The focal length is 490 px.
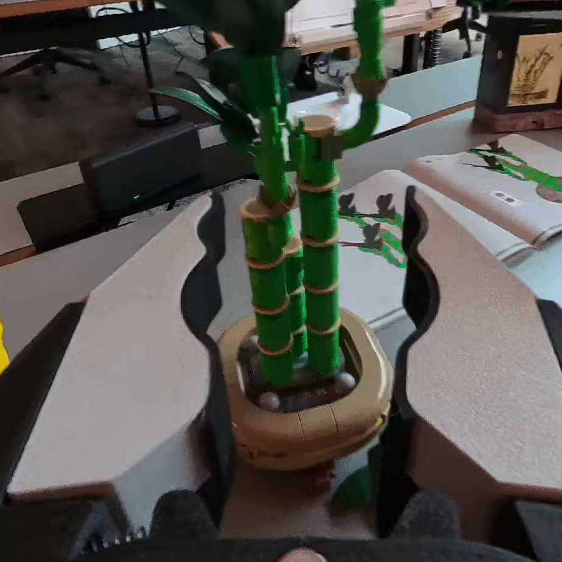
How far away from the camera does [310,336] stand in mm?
244

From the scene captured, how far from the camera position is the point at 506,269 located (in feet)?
0.317

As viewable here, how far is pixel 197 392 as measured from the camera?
7.8cm

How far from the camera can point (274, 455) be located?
23.7cm

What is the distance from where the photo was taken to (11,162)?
233.6 centimetres

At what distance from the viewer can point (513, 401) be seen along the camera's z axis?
72 millimetres

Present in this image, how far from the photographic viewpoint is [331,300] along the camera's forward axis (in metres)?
0.224

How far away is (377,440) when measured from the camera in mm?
276

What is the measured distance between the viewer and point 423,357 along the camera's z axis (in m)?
0.080
